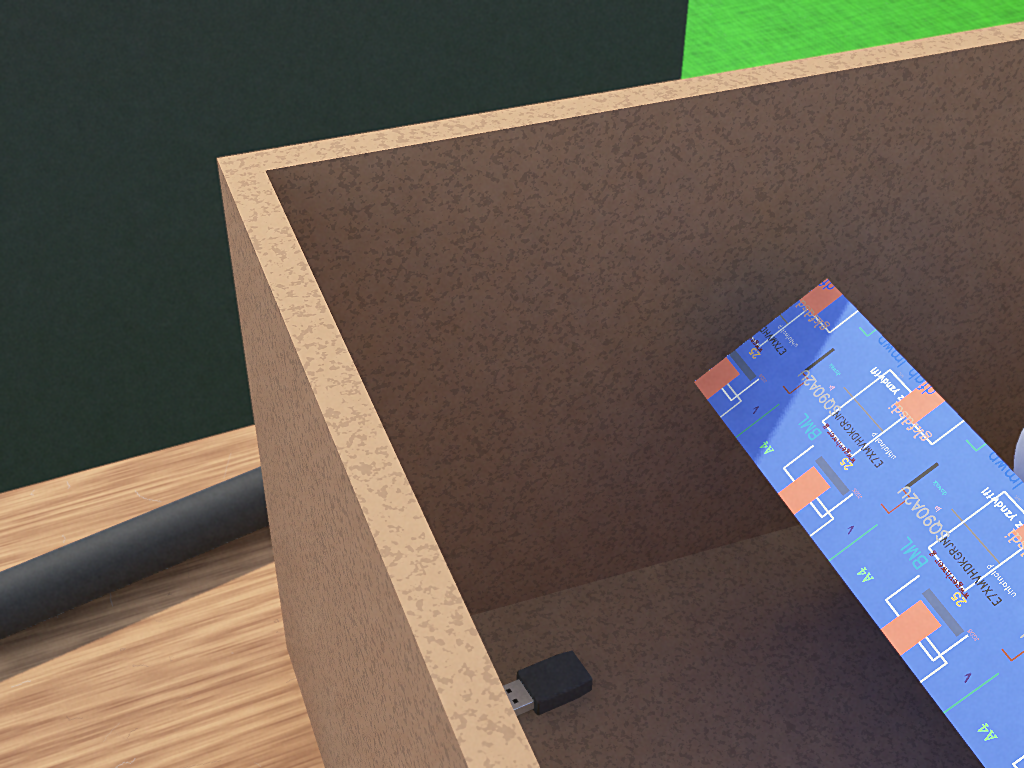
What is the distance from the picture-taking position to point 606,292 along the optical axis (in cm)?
47.5

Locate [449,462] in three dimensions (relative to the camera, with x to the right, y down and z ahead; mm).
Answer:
(-23, 28, 497)

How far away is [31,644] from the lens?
1.783ft

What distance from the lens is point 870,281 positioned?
519 mm

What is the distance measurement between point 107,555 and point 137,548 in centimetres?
1.2

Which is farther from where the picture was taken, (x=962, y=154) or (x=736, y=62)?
(x=736, y=62)

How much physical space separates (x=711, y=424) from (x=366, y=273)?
16.8 cm

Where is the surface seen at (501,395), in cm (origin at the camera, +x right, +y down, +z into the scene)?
(-0.4, 0.4, 48.6)

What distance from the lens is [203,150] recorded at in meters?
0.954

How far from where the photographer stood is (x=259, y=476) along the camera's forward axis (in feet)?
1.912

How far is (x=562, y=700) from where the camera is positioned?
516 millimetres

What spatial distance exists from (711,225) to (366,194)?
0.126 meters

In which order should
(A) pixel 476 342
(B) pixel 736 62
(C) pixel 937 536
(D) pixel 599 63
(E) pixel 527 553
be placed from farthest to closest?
(B) pixel 736 62
(D) pixel 599 63
(E) pixel 527 553
(A) pixel 476 342
(C) pixel 937 536

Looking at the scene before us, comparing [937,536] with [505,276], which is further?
[505,276]

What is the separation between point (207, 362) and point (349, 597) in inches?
29.57

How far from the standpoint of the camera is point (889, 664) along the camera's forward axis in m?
0.536

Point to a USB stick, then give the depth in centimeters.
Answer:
(549, 684), 51.6 centimeters

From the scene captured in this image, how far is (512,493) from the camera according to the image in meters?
0.519
